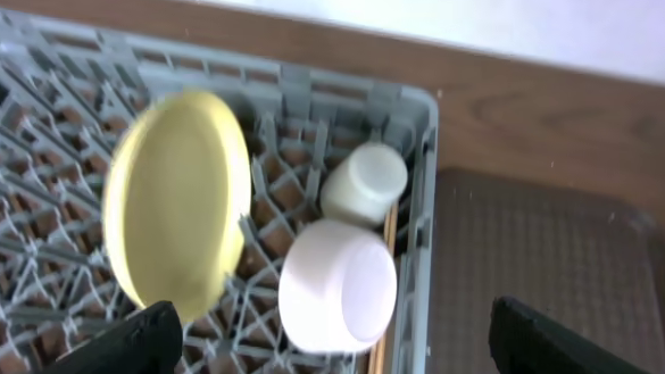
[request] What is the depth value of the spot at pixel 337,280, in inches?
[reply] Relative to the camera, the spot at pixel 337,280 sits at a depth of 11.0 inches.
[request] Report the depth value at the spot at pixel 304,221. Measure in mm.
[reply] In camera coordinates, the spot at pixel 304,221 has a depth of 414 millimeters.
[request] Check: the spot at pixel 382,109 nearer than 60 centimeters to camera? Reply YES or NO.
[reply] YES
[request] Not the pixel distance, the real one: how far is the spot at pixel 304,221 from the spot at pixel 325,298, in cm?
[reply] The distance of the spot at pixel 304,221 from the spot at pixel 325,298 is about 14.7 centimeters.
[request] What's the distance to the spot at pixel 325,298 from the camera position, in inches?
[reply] Along the camera's viewing axis, the spot at pixel 325,298 is 10.9 inches out.
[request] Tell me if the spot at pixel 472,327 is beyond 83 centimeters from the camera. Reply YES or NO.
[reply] NO
